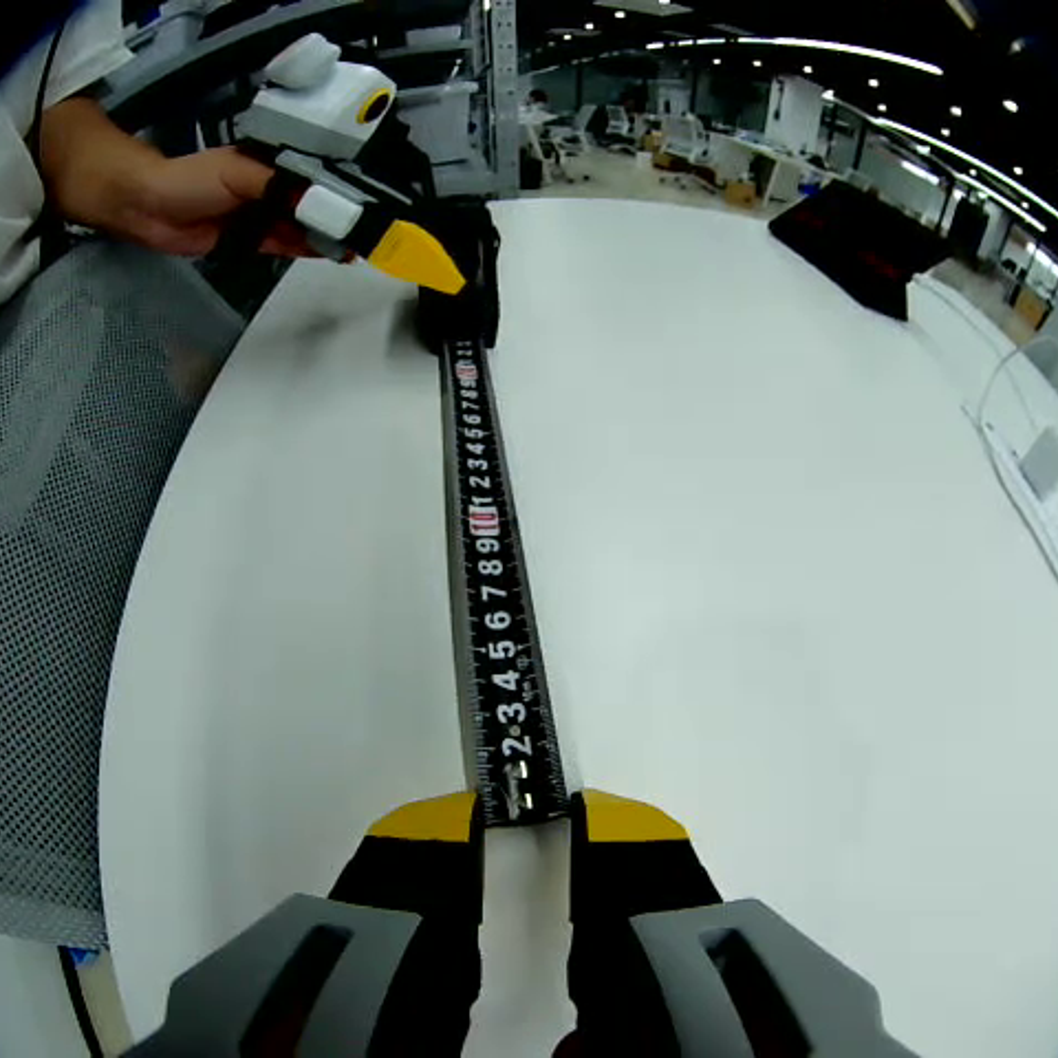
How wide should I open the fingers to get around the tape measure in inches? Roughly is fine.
about 1 in

